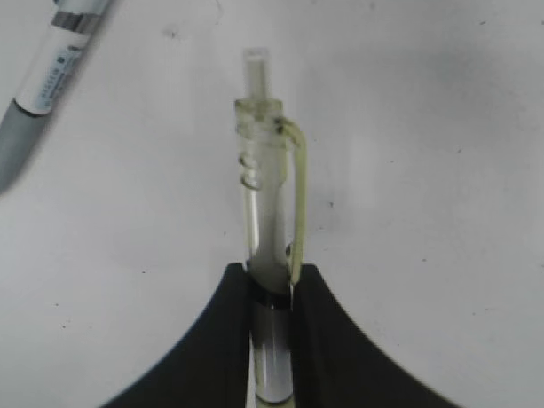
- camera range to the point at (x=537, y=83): 13.7 cm.
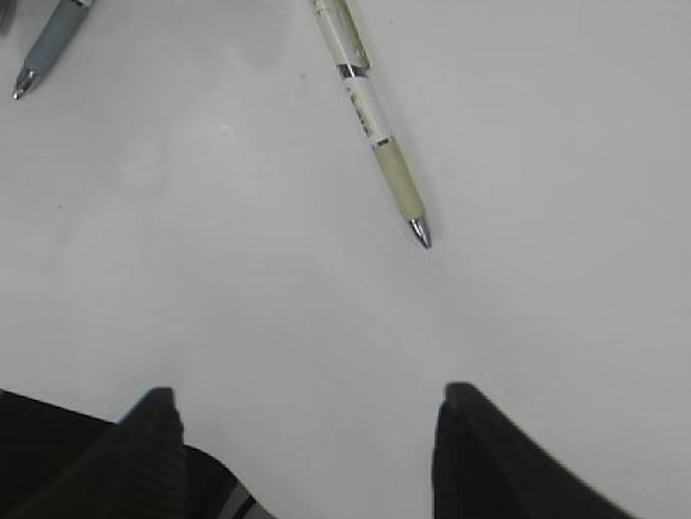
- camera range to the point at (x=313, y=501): 34.7 cm.
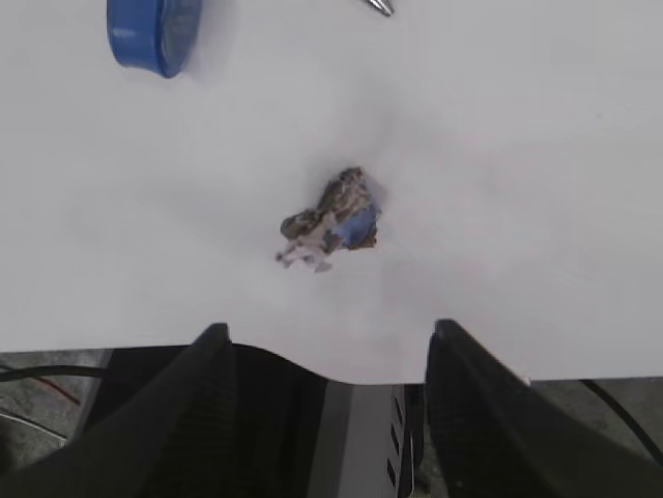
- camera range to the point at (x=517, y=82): 18.8 cm.
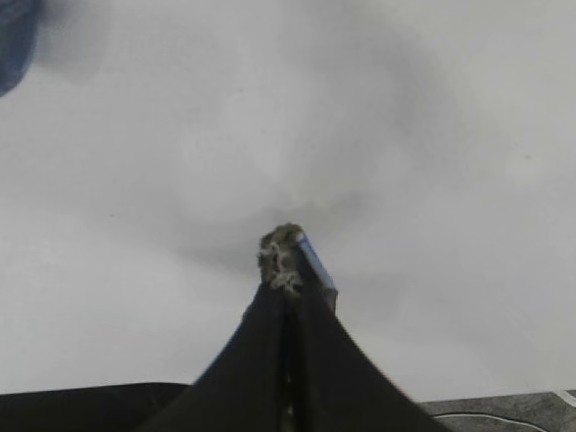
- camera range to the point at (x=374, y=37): 11.3 cm.
